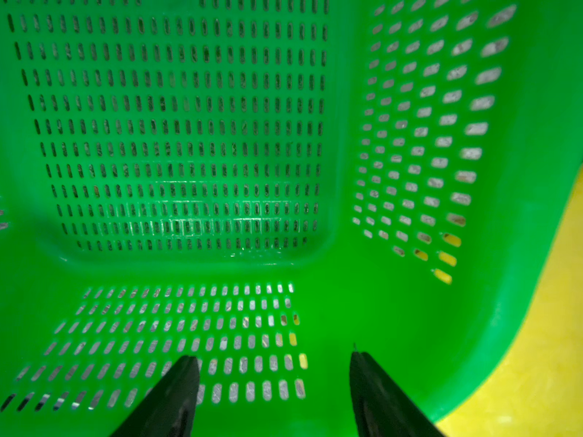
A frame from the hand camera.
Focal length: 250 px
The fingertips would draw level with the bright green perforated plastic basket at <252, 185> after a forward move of 0.13 meters.
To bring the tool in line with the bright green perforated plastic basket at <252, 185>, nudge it left.
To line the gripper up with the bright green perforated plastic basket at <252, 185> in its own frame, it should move 0.02 meters to the left and 0.02 meters up.
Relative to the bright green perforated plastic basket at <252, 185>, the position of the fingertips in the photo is lower.
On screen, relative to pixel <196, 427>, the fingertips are higher.
